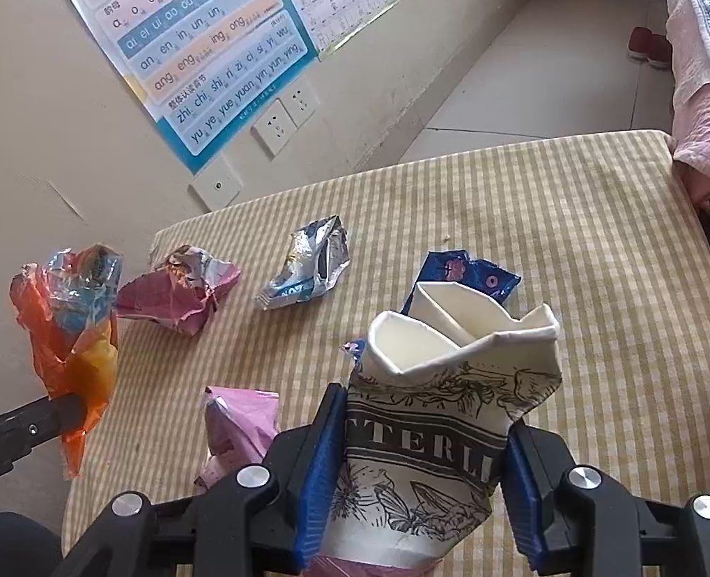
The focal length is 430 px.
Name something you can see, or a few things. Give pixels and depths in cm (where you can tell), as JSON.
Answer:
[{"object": "blue wrapper", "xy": [465, 272]}, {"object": "silver wrapper", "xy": [308, 262], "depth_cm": 30.7}, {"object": "checked table", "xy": [590, 213], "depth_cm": 27.1}, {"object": "smaller pink wrapper", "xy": [242, 422], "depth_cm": 17.6}, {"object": "crushed paper cup", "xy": [451, 415], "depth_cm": 9.4}]

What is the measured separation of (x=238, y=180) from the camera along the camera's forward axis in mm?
804

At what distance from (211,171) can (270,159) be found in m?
0.145

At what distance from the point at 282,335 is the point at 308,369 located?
1.60 inches

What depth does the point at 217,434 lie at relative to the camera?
0.187 m

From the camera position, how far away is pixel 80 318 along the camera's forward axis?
178 millimetres

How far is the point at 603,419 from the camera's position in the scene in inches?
7.57

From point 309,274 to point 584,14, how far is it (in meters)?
1.846

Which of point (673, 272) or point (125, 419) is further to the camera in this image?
point (125, 419)

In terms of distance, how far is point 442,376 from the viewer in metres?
0.092

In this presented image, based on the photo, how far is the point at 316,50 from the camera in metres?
0.852

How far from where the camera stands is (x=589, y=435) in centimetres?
19.1

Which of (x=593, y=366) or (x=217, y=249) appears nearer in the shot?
(x=593, y=366)

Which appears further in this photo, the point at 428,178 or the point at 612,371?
the point at 428,178

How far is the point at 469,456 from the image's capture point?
9.3 centimetres

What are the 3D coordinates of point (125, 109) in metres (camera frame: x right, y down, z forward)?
(-0.386, -0.288, 0.585)

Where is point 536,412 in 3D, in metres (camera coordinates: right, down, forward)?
(0.097, 0.068, 0.211)

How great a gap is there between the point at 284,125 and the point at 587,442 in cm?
83.3
